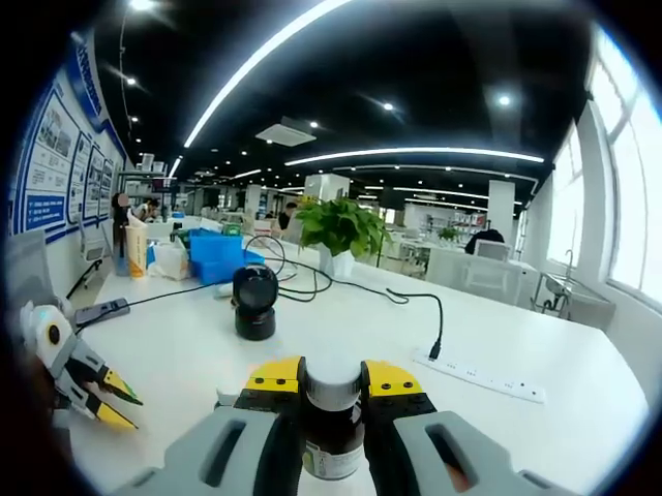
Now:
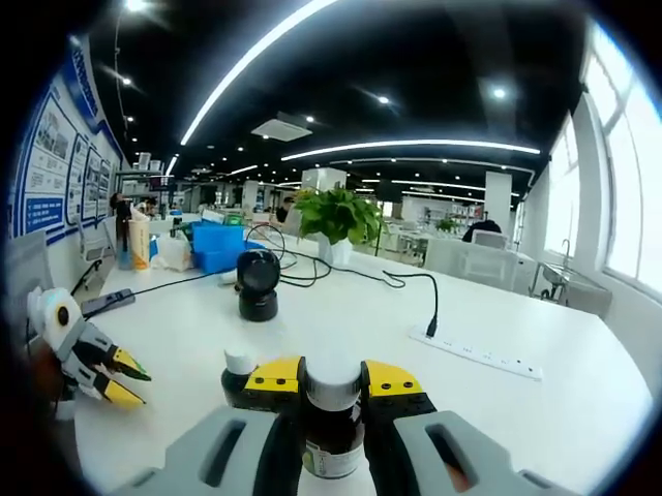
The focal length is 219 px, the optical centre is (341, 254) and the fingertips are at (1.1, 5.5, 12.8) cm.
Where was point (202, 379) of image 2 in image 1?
[197, 400]
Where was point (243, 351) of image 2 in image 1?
[240, 372]
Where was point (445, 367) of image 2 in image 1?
[449, 390]
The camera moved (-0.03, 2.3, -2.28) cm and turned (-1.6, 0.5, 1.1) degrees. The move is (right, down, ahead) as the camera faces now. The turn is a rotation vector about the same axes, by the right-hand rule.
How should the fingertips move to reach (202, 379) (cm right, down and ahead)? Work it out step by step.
Match in image 1: (197, 400)
Lens distortion: too large to triangulate
Estimated depth ≈ 21.3 cm
Right of the camera ≈ -18.6 cm
Down from the camera ≈ 16.7 cm
From the fingertips = (right, down, depth) − fingertips = (-18.6, 16.7, 21.3) − (1.1, 5.5, 12.8) = (-19.7, 11.2, 8.5) cm
Between the fingers? no
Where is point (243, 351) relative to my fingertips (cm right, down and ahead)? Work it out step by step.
Match in image 1: (240, 372)
Lens distortion: too large to triangulate
Estimated depth ≈ 16.6 cm
Right of the camera ≈ -8.6 cm
Down from the camera ≈ 8.6 cm
From the fingertips = (right, down, depth) − fingertips = (-8.6, 8.6, 16.6) − (1.1, 5.5, 12.8) = (-9.7, 3.1, 3.8) cm
Between the fingers? no
